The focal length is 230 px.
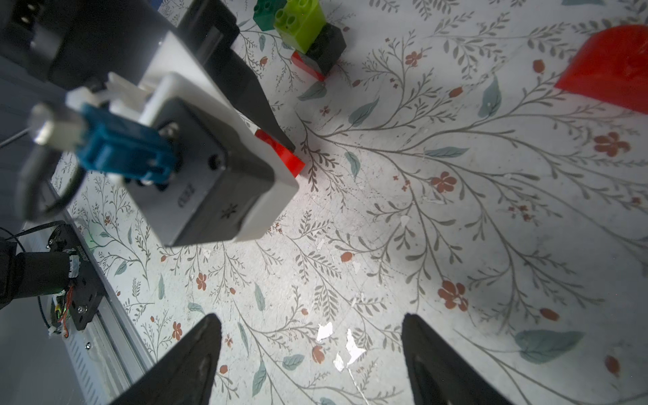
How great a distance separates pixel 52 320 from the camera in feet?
1.23

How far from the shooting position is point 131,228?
1.115 ft

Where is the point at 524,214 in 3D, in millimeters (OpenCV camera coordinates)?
(140, 10, 151)

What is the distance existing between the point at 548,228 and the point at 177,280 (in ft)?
1.16

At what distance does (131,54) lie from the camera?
0.379 feet

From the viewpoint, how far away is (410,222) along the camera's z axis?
7.07 inches

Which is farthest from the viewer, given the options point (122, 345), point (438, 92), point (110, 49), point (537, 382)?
point (122, 345)

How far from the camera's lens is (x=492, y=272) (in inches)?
6.01

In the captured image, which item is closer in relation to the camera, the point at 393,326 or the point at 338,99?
the point at 393,326

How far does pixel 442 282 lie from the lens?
164 mm

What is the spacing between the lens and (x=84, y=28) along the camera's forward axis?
10.4cm

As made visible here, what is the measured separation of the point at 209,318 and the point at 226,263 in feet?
0.57

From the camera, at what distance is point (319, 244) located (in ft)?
0.69

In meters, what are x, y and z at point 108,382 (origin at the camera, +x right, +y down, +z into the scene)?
(-0.276, 0.231, 0.304)

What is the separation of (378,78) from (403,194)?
10.6 centimetres

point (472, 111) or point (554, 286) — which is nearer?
point (554, 286)

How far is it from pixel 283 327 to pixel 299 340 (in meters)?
0.02
